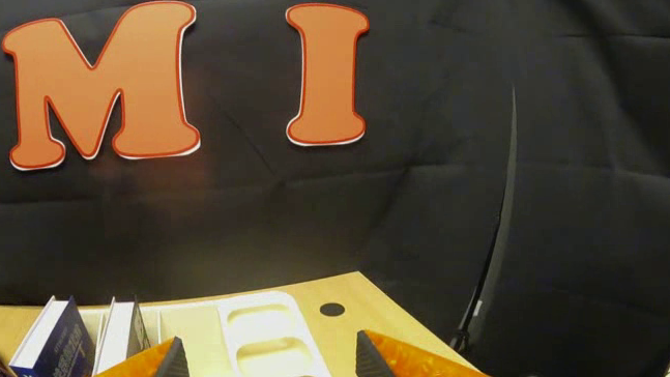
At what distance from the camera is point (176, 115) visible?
49.7cm

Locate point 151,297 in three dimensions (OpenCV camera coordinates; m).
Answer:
(-0.395, 0.281, 0.618)

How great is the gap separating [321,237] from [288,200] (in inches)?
5.44

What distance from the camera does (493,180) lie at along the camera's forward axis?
870mm

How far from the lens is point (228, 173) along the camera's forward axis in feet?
1.902

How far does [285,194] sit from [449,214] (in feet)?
1.484

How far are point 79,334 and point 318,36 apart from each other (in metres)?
0.654

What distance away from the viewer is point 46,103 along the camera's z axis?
1.253 feet

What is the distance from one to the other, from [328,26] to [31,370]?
2.314ft

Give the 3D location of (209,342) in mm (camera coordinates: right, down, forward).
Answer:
(-172, 260, 414)

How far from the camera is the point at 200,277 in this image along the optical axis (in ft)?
2.115

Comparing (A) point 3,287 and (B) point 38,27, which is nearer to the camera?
(B) point 38,27

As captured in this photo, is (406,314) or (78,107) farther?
(406,314)

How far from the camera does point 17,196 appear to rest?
413 millimetres

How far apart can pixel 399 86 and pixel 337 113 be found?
16.1 cm

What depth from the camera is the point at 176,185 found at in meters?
0.547

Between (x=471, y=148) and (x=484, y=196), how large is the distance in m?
0.172

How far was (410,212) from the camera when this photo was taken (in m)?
0.784

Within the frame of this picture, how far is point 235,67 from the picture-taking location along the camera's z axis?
1.687ft

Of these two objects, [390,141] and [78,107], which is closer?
[78,107]

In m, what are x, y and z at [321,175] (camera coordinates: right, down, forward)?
(-0.026, -0.029, 0.662)
